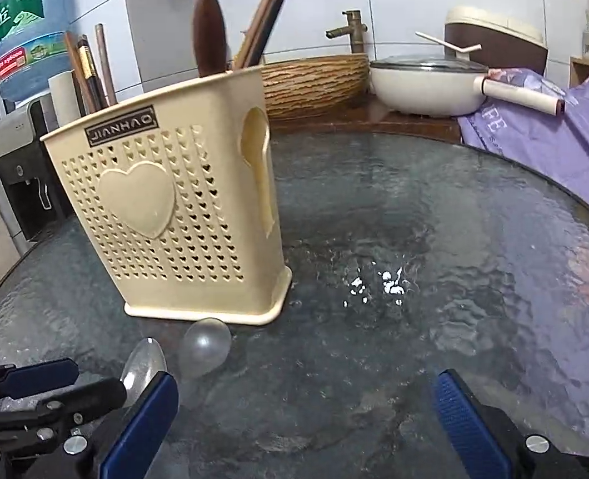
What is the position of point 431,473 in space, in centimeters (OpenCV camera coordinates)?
(6.3, 10.6, 12.1)

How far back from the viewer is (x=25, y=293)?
0.32m

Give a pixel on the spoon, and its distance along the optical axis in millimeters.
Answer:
[143, 363], 178 millimeters

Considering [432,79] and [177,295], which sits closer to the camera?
[177,295]

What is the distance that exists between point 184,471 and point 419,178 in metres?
0.39

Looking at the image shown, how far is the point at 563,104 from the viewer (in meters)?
0.46

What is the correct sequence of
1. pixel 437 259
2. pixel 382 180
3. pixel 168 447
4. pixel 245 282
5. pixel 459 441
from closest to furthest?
pixel 459 441, pixel 168 447, pixel 245 282, pixel 437 259, pixel 382 180

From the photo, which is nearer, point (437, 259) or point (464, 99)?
point (437, 259)

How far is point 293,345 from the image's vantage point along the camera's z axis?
206 millimetres

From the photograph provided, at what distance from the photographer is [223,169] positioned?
0.17 meters

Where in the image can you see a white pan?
(427, 85)

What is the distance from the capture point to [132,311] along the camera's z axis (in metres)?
0.25

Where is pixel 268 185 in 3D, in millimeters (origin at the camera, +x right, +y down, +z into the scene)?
(-17, -34, 216)

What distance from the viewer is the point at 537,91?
50.5 cm

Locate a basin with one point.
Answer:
(315, 80)

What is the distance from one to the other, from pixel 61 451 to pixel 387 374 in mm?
164

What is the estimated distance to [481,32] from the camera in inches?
26.11

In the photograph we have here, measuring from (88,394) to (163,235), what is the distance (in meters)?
0.10

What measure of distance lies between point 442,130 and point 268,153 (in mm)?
557

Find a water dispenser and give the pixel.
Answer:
[26,35]

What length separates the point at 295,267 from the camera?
27.9 centimetres
